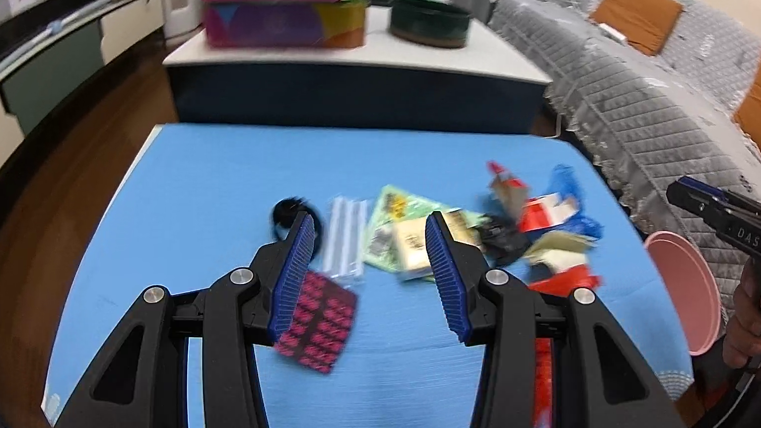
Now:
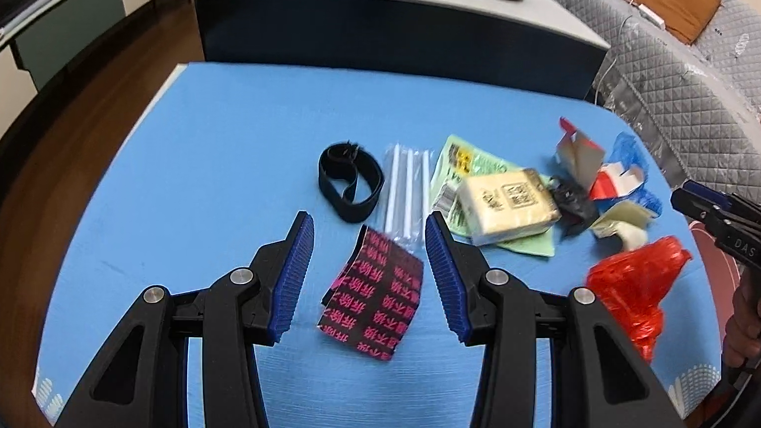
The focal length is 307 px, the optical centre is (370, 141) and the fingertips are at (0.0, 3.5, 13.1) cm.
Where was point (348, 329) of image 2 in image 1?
[293, 347]
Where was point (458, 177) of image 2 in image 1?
[392, 221]
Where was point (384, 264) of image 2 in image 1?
[320, 296]
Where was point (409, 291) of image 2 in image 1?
[342, 317]
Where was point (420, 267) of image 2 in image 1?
[354, 298]
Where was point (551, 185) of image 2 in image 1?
[482, 222]
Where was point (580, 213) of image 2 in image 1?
[505, 246]
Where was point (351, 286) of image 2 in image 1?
[294, 313]
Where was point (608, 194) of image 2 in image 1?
[542, 225]
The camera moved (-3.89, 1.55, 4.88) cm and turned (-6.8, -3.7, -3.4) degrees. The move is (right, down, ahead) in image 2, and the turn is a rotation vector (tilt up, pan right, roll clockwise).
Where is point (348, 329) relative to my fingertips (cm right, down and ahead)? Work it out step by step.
In image 1: (293, 347)
Lens distortion: too large to triangulate
Depth ~ 14.8 cm
Right of the camera ~ -1.2 cm
Down from the camera ~ 10.5 cm
Offset = (right, down, depth) - fingertips = (-1.2, 10.5, 14.8) - (0.0, 3.5, 13.1) = (-1.2, 7.0, 1.7) cm
Would closing now pinch that exact spot? no
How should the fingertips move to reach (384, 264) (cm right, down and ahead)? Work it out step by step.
In image 1: (320, 296)
Lens distortion: too large to triangulate
Depth ~ 17.2 cm
Right of the camera ~ 0.8 cm
Down from the camera ~ 7.3 cm
Offset = (right, down, depth) - fingertips = (0.8, 7.3, 17.2) - (0.0, 3.5, 13.1) = (0.8, 3.8, 4.1) cm
Would closing now pinch that exact spot? no
